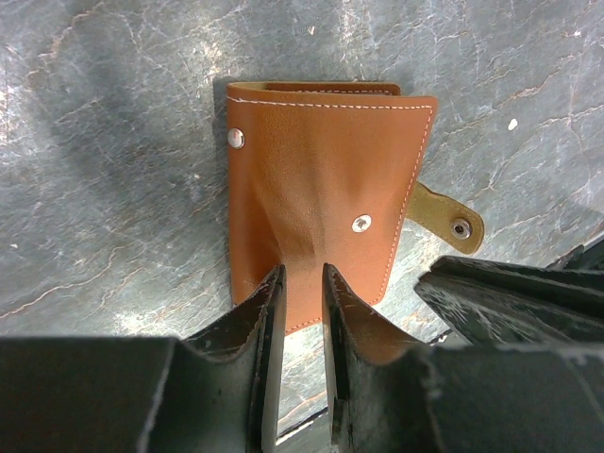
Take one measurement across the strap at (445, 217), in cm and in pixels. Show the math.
Actual size ~ 1.9 cm
Endpoints: (435, 234), (456, 201)
Size in the image = sqrt((456 - 435)**2 + (234 - 201)**2) = 39 px
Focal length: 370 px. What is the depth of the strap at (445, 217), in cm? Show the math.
Distance from the camera = focal length * actual size / size in the image = 370 * 1.9 / 39 = 18.0 cm
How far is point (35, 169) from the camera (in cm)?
10.5
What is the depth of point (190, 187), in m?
0.129
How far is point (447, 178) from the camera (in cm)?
19.6
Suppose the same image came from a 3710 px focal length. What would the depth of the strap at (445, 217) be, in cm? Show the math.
Distance from the camera = focal length * actual size / size in the image = 3710 * 1.9 / 39 = 180.7 cm
